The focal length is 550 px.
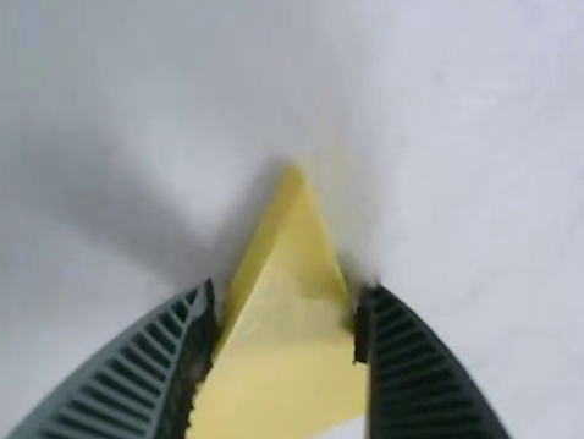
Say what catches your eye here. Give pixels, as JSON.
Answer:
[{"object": "yellow triangle", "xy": [285, 339]}]

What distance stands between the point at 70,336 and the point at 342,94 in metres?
0.087

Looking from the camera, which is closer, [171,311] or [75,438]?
[75,438]

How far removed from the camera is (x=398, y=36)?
9.1 centimetres

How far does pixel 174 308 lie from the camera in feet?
0.373

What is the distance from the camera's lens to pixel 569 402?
5.87 inches

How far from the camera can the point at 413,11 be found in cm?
8.8

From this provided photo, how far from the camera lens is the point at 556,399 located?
5.82 inches

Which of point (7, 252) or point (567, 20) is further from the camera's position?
point (7, 252)

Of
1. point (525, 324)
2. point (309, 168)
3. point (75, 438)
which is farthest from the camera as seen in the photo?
point (525, 324)

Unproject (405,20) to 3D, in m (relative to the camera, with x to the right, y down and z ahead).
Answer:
(0.018, -0.032, 0.089)

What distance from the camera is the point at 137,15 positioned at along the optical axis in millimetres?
88

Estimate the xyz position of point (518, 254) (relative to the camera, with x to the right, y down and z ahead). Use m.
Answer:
(0.046, 0.007, 0.117)

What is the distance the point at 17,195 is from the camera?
0.108 meters

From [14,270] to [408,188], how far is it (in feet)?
0.283

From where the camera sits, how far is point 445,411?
9.2cm

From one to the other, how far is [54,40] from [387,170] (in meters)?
0.063
